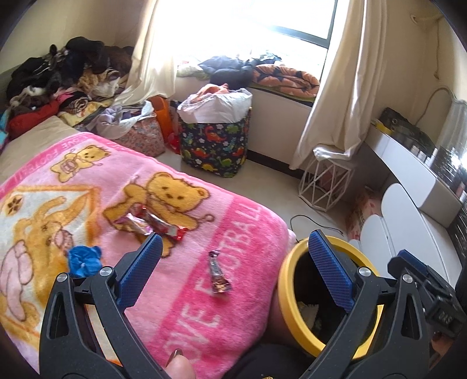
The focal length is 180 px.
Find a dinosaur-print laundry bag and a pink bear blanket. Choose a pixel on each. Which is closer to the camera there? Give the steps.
Dinosaur-print laundry bag: pixel (214, 147), depth: about 117.8 cm
Pink bear blanket: pixel (169, 319), depth: about 18.4 cm
Compare the depths: 18.4 < 117.8
Answer: pink bear blanket
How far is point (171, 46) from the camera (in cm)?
118.5
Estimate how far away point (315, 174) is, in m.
1.159
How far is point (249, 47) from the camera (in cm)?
152.3
